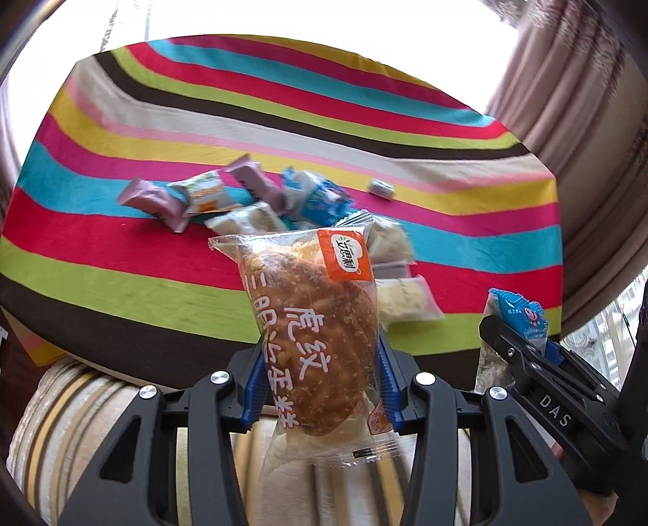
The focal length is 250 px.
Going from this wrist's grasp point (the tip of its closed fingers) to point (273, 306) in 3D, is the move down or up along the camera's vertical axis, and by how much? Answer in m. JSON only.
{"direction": "up", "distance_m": 0.020}

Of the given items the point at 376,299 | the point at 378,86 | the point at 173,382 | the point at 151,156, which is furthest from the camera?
the point at 378,86

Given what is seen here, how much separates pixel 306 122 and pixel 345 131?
3.02 inches

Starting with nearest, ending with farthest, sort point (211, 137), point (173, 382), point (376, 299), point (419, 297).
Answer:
1. point (376, 299)
2. point (173, 382)
3. point (419, 297)
4. point (211, 137)

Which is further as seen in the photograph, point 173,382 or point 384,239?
point 384,239

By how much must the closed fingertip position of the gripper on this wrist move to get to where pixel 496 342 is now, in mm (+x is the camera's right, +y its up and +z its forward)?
(114, -15, 3)

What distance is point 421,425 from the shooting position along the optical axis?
63 millimetres

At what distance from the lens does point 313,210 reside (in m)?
0.24

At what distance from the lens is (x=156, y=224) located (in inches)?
8.39

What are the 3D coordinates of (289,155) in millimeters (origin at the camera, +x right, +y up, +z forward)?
(-55, 169, 342)

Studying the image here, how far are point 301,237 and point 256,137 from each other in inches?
12.70

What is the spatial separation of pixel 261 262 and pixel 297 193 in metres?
0.16

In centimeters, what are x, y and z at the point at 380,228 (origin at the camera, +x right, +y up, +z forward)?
(5.4, 4.0, 24.6)

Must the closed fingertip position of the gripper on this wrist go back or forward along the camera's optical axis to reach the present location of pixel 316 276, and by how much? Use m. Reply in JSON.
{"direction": "back", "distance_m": 0.031}

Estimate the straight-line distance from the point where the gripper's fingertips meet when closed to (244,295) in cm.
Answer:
9.8

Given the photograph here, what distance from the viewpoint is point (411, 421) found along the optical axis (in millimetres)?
62

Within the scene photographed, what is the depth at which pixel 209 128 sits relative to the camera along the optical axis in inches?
12.69

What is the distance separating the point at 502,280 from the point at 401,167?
0.26 meters

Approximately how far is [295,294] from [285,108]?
1.466 feet

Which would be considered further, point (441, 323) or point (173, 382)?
point (441, 323)

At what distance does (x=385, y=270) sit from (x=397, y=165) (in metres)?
0.27

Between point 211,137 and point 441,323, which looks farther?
point 211,137

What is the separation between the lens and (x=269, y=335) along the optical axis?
0.09 m

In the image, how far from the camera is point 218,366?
0.529 feet

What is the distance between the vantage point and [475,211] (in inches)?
14.24

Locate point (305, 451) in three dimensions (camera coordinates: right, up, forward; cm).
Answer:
(-0.8, -7.7, 8.4)

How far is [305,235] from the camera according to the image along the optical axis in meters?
0.11
